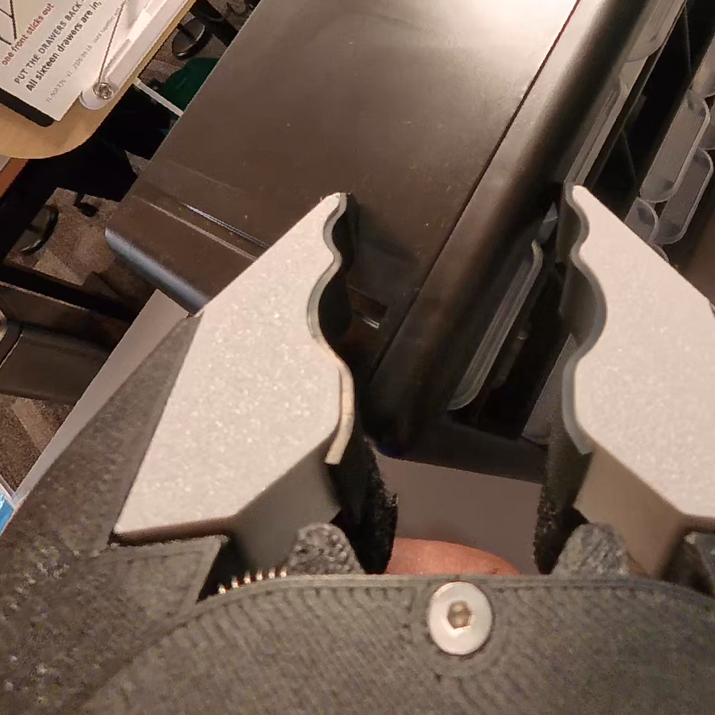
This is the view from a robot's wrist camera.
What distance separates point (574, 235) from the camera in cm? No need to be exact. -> 11 cm
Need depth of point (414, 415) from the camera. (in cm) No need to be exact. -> 13 cm
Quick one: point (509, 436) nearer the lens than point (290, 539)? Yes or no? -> no
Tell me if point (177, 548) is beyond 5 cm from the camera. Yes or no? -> yes
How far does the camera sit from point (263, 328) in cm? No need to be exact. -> 9 cm
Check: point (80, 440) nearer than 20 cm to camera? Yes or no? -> yes
